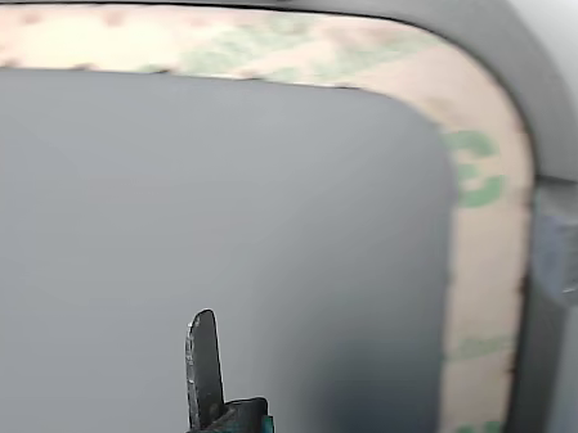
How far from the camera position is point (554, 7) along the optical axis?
0.168 m

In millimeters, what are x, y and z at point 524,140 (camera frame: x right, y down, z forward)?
(34, -11, 125)

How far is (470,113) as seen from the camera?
124mm

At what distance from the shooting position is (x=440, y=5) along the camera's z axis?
0.395 ft

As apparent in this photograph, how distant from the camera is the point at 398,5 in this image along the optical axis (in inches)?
4.79

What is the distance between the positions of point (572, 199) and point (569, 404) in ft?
0.316

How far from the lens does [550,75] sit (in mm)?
121

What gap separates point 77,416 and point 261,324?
4.5cm

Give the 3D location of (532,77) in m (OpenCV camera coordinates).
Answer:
(0.034, -0.020, 0.122)

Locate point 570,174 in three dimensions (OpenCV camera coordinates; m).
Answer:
(0.041, -0.007, 0.125)

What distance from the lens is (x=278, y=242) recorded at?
0.466 ft

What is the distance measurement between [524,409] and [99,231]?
78mm

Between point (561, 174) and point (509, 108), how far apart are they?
0.013 metres

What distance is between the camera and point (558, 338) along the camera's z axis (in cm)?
13.8

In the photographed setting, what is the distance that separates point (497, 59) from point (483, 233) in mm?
27

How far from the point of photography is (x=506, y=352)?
14.1 centimetres

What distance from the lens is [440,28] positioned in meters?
0.122
